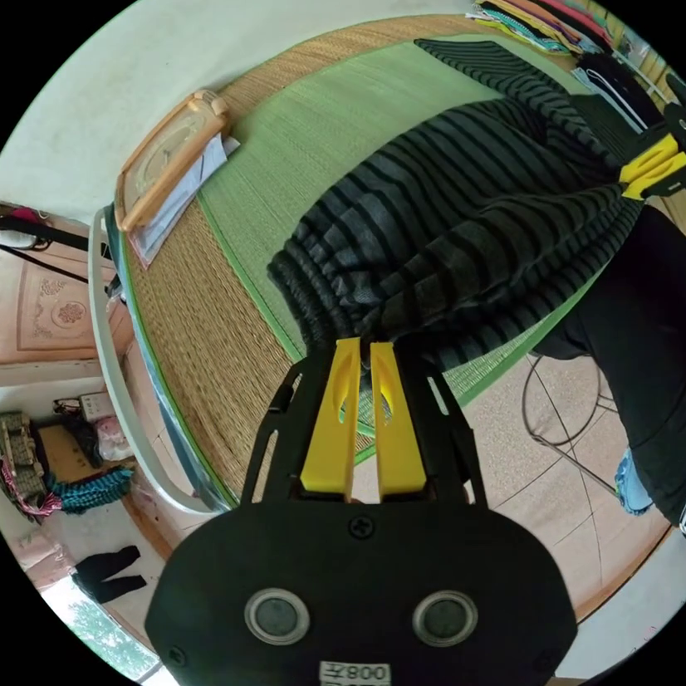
Q1. Estimate the distance that separates point 506,443 and point 179,278. I need it in centimeters. Leave out the unit.
A1. 118.5

Q2. Point 222,414 is less than 25 centimetres from camera, true? (yes/no)
A2. no

Q3. how far is point 261,365 from point 222,414 in real life
I need it in centimeters. Leave out the unit.
A3. 12.0

Q4. depth from camera for point 261,365
I need it in centimeters. Leave out the unit.
A4. 34.8

Q5. the depth at point 506,443 (centimeters)? Leave out the unit.
A5. 75.2

Q6. What is the depth value of point 313,201 (centimeters)? Leave out the unit.
A6. 33.6

